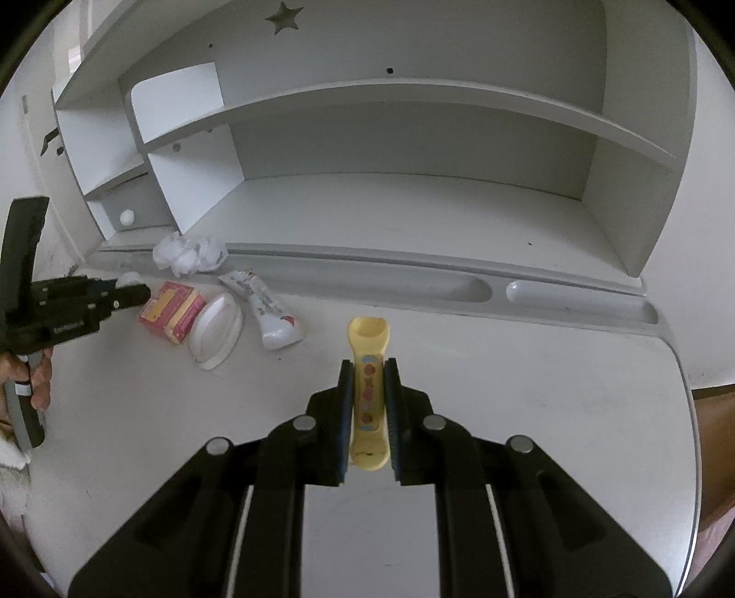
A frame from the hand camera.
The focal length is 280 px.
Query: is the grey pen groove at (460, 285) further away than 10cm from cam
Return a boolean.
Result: true
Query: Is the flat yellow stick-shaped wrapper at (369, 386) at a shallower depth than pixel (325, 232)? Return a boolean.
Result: true
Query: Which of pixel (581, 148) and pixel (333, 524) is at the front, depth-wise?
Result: Pixel (333, 524) is the nearer one.
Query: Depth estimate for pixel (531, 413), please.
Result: About 11cm from the camera.
